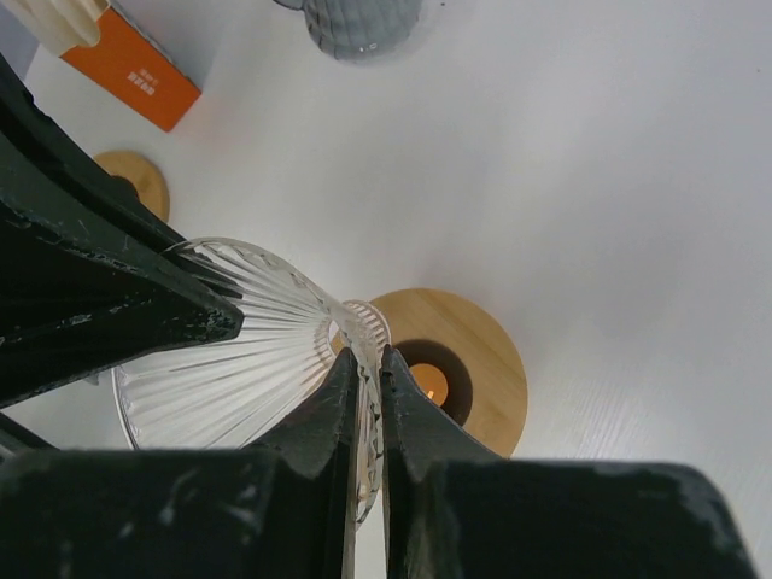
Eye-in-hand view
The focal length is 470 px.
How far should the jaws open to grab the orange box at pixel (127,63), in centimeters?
Looks like 5.7 centimeters.
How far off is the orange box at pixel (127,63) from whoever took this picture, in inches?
I'd estimate 15.5 inches.
